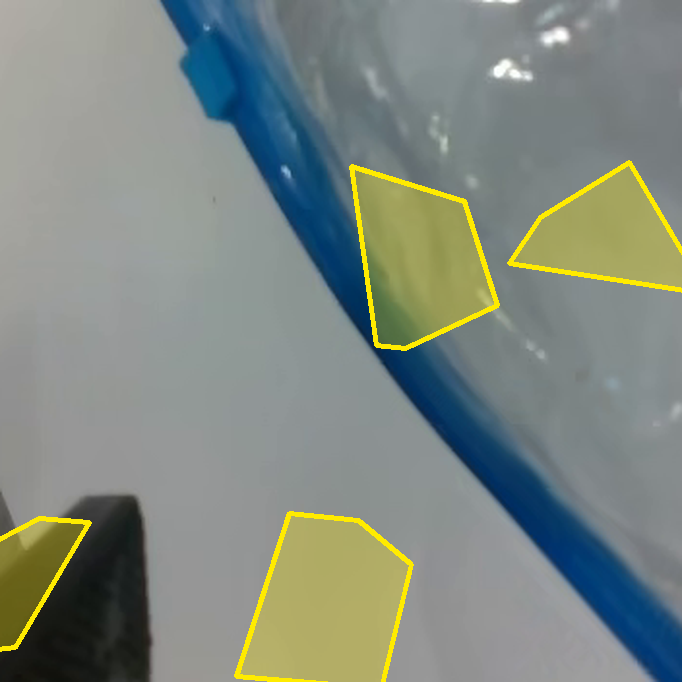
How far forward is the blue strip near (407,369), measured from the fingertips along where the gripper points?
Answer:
91 mm.
